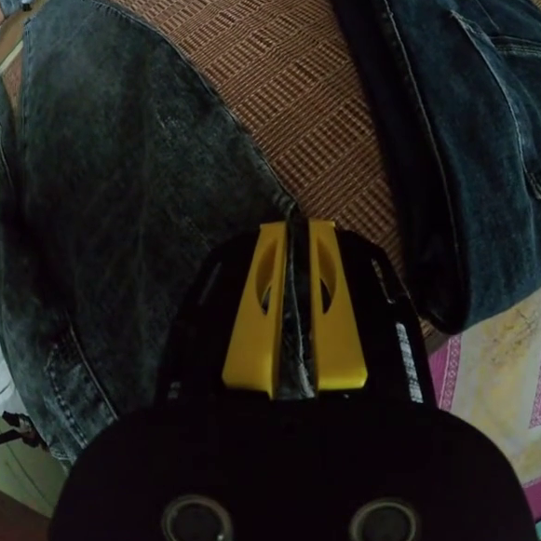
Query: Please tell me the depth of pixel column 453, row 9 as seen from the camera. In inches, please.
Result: 5.3
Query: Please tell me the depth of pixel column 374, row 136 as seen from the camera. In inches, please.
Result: 8.8
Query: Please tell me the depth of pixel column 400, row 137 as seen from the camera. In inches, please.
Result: 7.4
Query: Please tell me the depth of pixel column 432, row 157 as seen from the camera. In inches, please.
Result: 6.4
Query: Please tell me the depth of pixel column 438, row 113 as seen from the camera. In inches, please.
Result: 6.0
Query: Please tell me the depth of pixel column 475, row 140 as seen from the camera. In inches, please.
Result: 5.7
